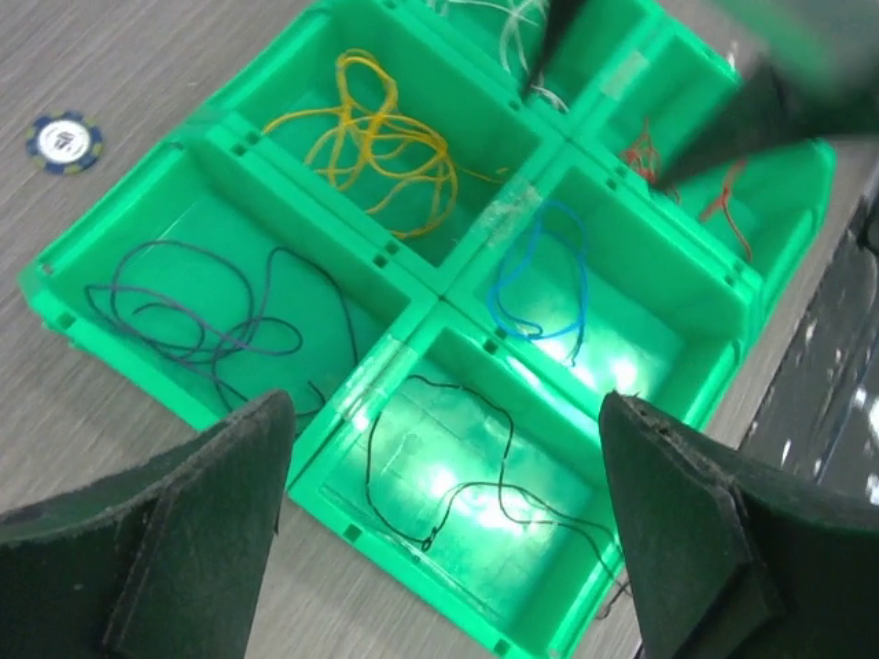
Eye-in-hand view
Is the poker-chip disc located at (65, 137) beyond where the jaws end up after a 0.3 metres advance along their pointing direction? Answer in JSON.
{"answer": false}
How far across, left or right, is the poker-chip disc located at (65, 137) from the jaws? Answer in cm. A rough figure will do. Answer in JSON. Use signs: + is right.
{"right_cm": -24}
